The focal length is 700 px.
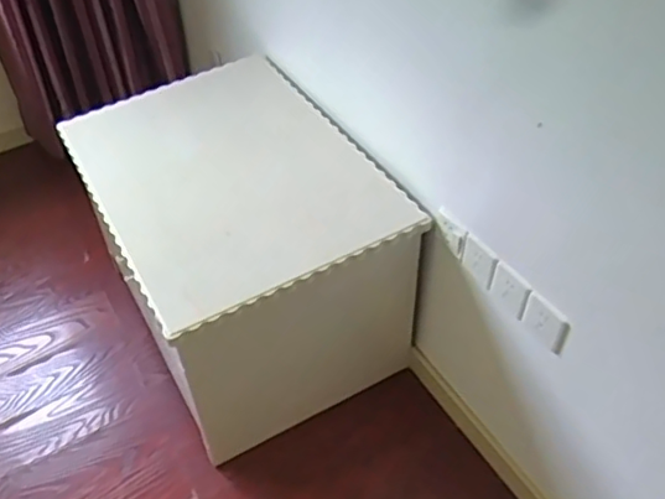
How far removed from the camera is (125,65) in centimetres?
235.7

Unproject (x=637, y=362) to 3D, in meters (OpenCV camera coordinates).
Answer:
(0.490, 0.183, 1.202)

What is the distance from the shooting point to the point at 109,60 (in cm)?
232.4

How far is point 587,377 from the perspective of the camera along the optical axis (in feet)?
4.204

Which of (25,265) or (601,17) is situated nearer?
(601,17)

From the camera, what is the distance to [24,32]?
2.126 metres

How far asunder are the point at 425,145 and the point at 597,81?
0.532 meters

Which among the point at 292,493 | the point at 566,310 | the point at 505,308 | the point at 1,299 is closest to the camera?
the point at 566,310

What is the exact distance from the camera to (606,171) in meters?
1.037

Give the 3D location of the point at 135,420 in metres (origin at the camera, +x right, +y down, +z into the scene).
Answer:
(-0.504, 0.439, 1.749)

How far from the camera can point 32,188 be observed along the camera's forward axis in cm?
234.1

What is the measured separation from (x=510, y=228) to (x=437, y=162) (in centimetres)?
23.0

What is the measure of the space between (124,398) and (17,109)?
1.216 metres

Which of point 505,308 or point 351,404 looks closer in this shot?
point 505,308

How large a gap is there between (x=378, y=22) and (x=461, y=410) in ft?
3.001

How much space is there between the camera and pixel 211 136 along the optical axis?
1698 mm

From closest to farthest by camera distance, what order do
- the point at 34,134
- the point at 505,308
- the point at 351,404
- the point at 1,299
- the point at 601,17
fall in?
the point at 601,17
the point at 505,308
the point at 351,404
the point at 1,299
the point at 34,134

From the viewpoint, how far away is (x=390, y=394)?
70.76 inches

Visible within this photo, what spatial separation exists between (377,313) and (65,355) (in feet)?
2.906

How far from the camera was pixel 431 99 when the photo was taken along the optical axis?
1.419m

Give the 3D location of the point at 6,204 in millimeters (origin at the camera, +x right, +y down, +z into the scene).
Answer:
(-1127, -155, 2311)

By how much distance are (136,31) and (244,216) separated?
1074 millimetres

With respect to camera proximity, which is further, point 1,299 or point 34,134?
point 34,134
